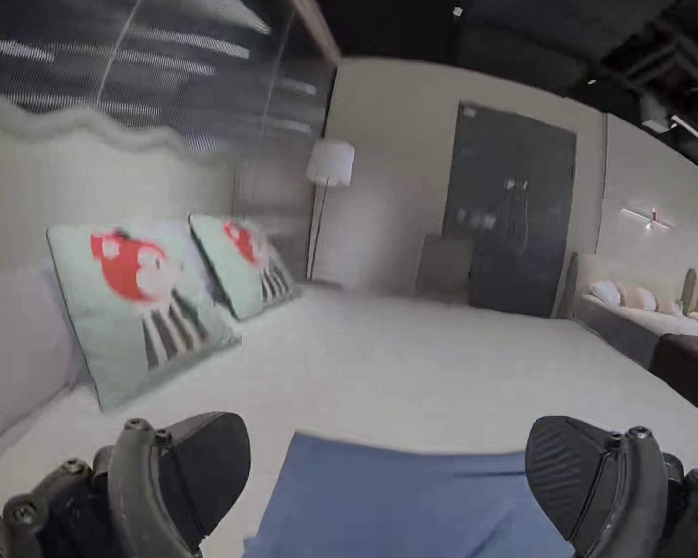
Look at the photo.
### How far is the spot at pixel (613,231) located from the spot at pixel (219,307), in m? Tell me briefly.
~3.83 m

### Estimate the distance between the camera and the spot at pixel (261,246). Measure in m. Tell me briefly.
Roughly 1.10 m.

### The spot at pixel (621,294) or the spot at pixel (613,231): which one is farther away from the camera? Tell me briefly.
Farther: the spot at pixel (613,231)

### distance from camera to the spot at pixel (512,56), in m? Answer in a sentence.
The spot at pixel (512,56) sits about 1.88 m away.

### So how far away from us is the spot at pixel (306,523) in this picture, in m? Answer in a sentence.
It's about 0.25 m away.

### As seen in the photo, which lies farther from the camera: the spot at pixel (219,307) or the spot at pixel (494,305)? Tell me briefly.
Farther: the spot at pixel (494,305)

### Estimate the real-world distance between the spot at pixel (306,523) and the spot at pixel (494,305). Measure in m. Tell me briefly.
Around 3.02 m.

